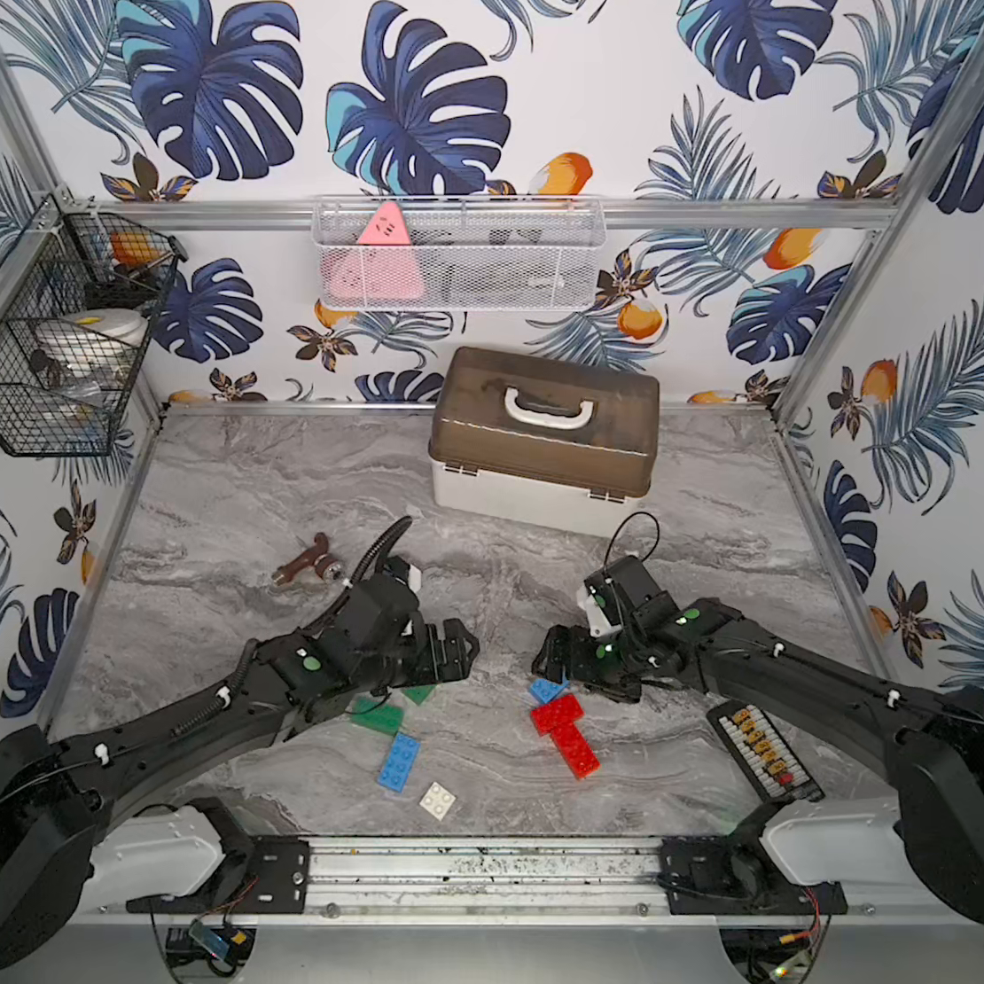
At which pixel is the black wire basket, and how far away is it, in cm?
(50, 363), 83.6 cm
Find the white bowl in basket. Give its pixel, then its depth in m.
(128, 324), 0.851 m
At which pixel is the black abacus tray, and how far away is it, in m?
(747, 730), 0.850 m
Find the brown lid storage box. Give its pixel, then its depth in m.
(535, 440), 0.915 m
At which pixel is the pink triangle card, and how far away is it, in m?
(375, 268), 0.883 m
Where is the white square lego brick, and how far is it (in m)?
(438, 800), 0.801 m
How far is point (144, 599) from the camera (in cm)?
99.3
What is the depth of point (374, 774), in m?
0.829
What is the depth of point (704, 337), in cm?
114.7
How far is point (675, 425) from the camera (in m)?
1.217
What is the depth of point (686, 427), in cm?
121.4
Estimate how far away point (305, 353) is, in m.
1.191
